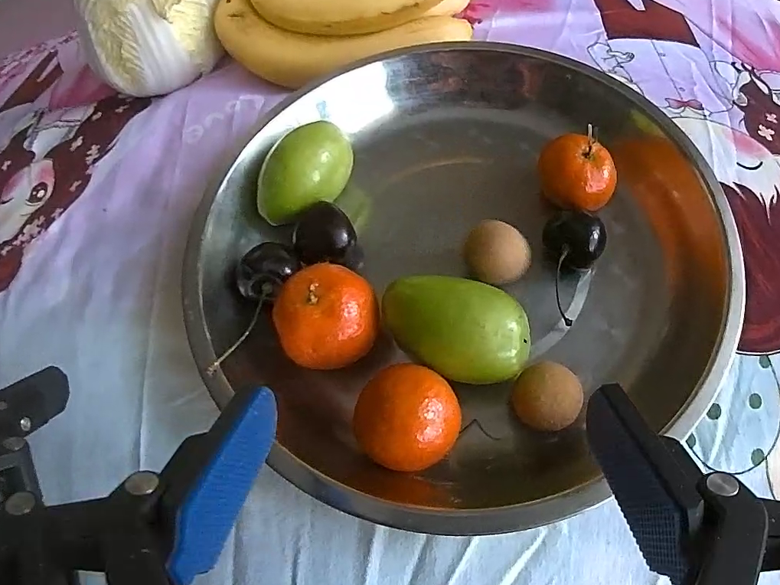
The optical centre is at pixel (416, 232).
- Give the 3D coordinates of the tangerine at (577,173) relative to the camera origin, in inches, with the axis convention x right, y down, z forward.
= 2.6, -1.5, 7.9
